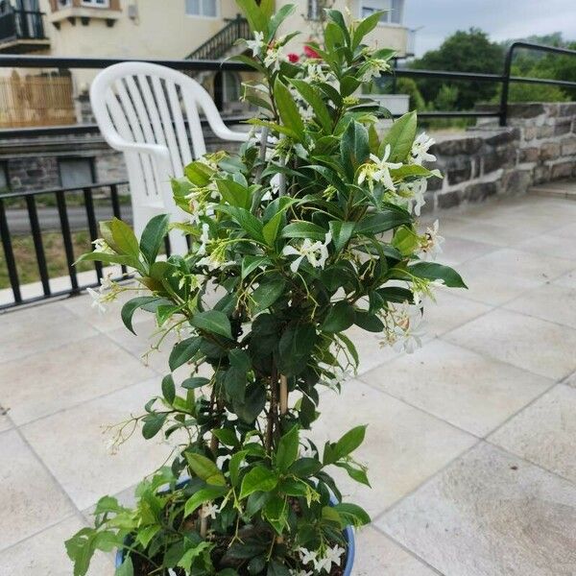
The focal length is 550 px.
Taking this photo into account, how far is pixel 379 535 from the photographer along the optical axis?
3.89 ft

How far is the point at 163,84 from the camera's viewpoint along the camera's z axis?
9.31 ft

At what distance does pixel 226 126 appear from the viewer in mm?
2742

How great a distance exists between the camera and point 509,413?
163 cm

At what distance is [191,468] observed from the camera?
822mm

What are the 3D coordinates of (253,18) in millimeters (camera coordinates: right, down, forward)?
(-47, -368, 753)

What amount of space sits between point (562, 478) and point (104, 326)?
1.70 meters

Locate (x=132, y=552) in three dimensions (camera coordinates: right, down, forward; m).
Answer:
(-0.27, 0.45, 0.94)

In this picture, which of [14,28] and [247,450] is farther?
[14,28]

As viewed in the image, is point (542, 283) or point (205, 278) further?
point (542, 283)

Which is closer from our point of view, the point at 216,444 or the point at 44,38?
the point at 216,444

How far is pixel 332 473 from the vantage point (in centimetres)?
138

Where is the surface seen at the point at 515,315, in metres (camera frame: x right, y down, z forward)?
(0.96, 0.12, 2.32)

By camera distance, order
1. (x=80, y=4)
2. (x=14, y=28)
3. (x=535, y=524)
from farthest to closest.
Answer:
1. (x=14, y=28)
2. (x=80, y=4)
3. (x=535, y=524)

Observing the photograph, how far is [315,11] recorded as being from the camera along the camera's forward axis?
9.22m

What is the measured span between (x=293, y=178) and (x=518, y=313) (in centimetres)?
187

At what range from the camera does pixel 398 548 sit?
115 cm

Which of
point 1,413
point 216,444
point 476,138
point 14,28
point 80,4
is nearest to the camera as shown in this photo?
point 216,444

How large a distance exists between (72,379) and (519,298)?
192 cm

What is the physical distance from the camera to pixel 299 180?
76cm

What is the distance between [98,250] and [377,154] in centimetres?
38

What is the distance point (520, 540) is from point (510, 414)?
1.67 ft

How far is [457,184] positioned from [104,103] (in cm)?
265
